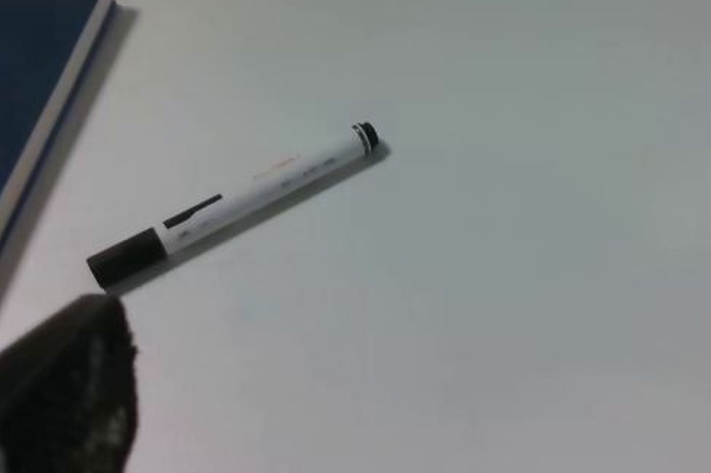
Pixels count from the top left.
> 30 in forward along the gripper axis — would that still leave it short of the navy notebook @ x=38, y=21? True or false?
False
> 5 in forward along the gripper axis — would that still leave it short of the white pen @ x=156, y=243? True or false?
True
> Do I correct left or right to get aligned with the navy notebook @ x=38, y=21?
Left
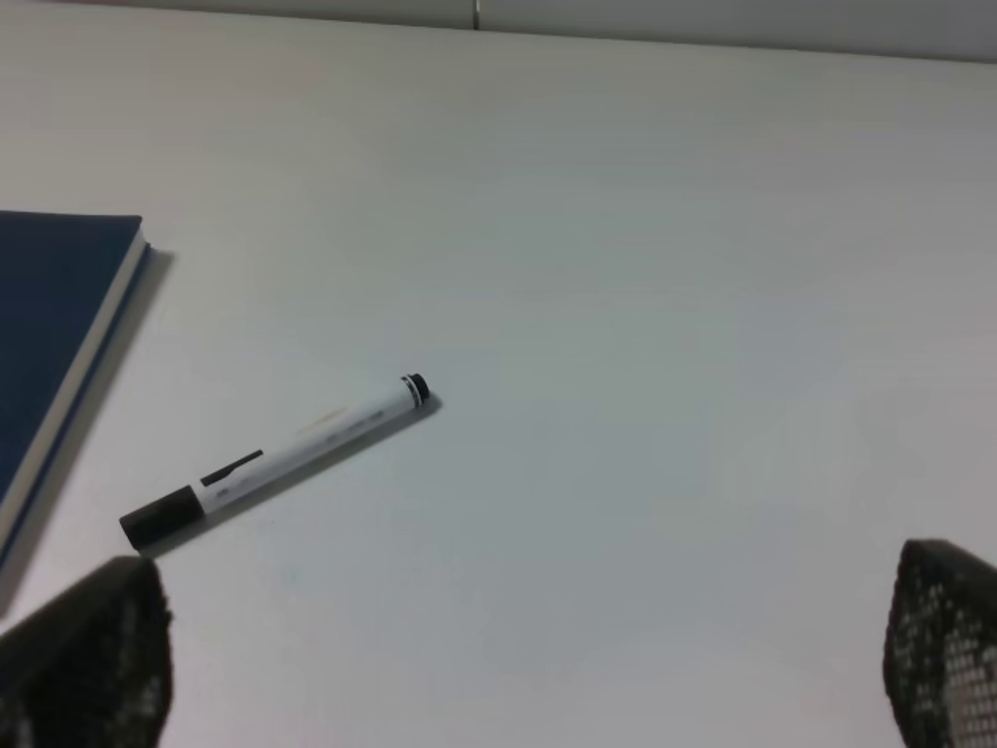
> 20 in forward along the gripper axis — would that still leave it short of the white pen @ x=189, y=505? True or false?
False
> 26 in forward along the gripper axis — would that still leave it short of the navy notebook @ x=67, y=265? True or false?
False
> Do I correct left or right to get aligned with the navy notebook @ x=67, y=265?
Left
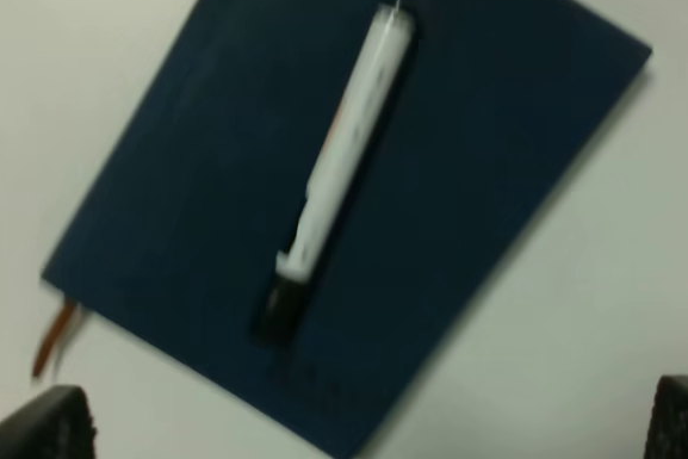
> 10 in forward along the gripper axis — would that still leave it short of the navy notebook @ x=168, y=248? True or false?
False
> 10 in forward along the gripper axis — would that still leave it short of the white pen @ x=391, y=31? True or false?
False
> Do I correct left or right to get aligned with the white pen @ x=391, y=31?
Right
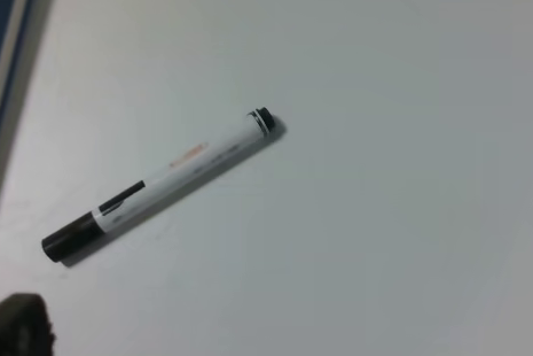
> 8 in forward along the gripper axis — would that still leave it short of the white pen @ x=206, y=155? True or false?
True
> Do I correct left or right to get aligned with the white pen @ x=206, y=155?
Left
